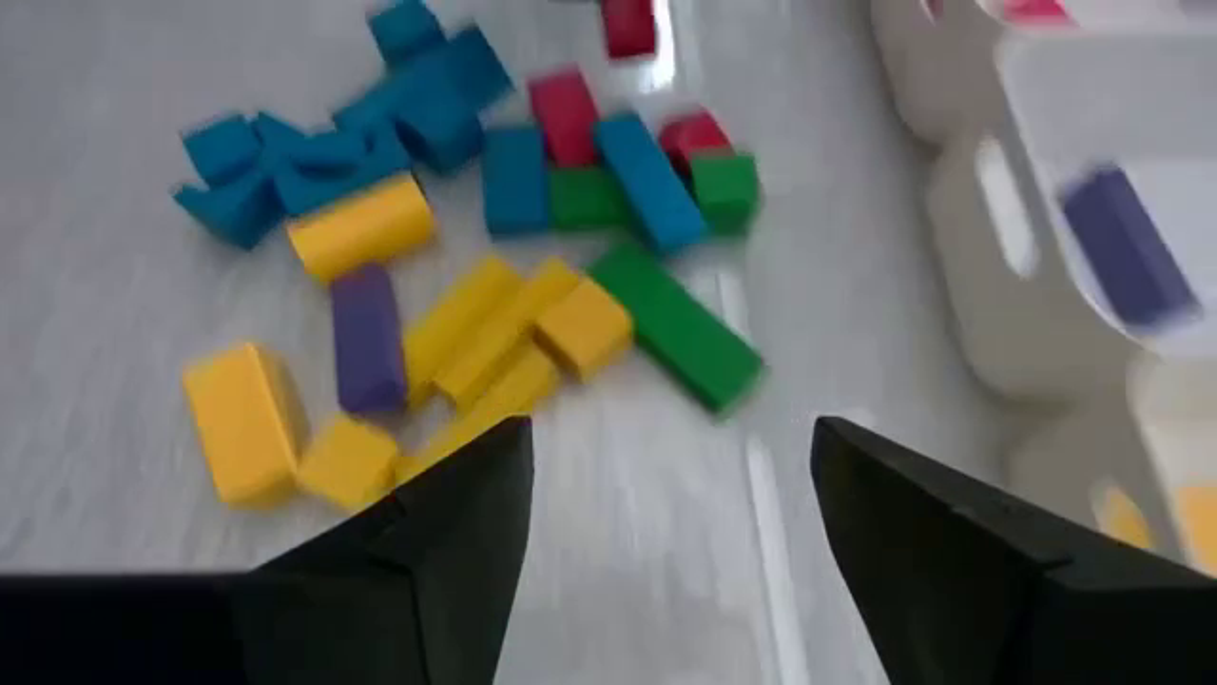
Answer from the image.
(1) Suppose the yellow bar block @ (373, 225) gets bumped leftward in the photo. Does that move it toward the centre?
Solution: no
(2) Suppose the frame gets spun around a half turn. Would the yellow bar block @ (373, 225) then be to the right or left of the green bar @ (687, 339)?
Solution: right
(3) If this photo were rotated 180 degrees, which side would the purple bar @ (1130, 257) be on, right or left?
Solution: left
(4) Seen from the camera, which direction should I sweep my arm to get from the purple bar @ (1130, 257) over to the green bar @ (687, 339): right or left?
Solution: left
